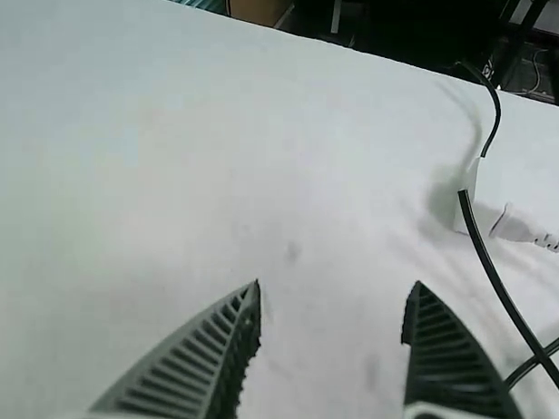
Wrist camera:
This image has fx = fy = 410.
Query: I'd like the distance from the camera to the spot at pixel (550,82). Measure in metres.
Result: 1.618 m.
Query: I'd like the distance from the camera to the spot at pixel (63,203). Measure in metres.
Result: 0.256 m.
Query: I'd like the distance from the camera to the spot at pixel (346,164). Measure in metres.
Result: 0.296 m.
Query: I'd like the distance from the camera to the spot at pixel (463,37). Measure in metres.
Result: 1.314 m.
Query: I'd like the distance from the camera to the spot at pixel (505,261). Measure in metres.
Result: 0.255 m.
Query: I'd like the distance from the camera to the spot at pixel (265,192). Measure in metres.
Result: 0.274 m.
